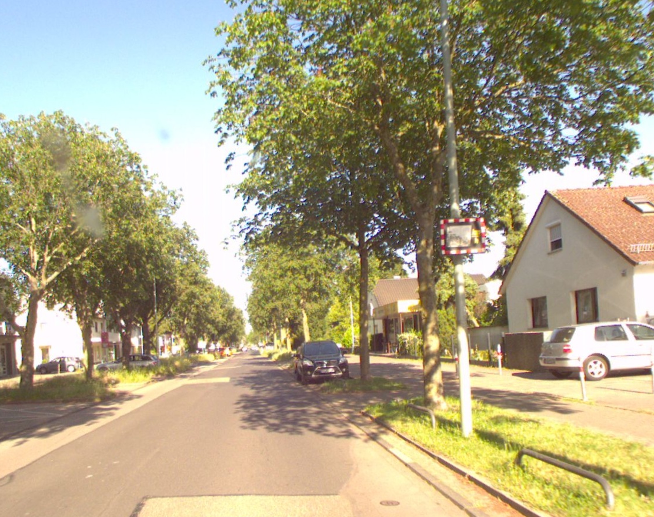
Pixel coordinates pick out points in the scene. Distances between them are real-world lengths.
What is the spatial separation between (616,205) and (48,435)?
20.2 m

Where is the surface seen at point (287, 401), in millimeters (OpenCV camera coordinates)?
(-1118, 3792, 14988)

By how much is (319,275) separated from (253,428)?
2765 cm

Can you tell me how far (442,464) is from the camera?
684 cm

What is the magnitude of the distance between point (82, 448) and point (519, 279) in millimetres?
21729

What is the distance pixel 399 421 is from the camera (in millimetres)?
9678

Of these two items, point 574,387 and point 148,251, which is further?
point 148,251

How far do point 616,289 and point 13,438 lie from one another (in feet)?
59.7

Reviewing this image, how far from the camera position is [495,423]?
855 cm

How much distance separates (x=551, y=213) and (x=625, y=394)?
41.8 feet

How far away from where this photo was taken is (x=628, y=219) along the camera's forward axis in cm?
2111

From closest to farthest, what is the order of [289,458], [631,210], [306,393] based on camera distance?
[289,458] < [306,393] < [631,210]

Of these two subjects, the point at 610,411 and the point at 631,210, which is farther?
the point at 631,210

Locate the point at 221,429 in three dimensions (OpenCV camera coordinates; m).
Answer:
(-1.97, 3.06, 9.91)

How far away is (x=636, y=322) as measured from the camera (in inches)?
619

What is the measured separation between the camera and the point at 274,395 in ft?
55.6

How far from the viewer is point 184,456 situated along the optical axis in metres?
7.48

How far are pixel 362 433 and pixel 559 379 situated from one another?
8.06 m

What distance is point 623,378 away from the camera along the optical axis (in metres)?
15.2

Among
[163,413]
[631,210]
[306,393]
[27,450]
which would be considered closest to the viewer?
[27,450]

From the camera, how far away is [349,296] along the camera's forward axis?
35.5 m

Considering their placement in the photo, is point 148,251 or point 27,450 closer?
point 27,450

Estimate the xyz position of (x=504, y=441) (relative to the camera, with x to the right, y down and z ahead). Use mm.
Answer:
(2212, 2319, 7394)
